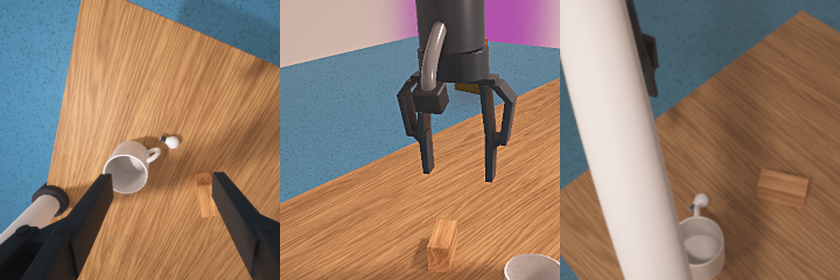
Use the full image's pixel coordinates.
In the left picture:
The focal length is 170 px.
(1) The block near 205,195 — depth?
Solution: From the viewpoint of this photo, the block near 205,195 is 39.1 cm away.
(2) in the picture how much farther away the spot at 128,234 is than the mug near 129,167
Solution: The depth gap between the mug near 129,167 and the farther spot at 128,234 is 8.1 cm.
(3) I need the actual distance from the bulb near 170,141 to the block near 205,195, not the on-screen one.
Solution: A straight line from the bulb near 170,141 to the block near 205,195 would be 15.0 cm long.
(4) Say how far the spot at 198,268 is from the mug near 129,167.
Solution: The vector from the spot at 198,268 to the mug near 129,167 has a length of 41.9 cm.
